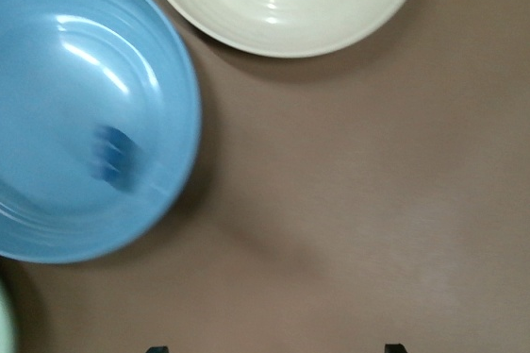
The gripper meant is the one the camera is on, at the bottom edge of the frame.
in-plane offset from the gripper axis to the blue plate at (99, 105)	Left 130 mm, up 127 mm
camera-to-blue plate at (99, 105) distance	254 mm
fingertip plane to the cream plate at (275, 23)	114 mm
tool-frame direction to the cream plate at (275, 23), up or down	Up
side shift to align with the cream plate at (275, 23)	Left 7 mm
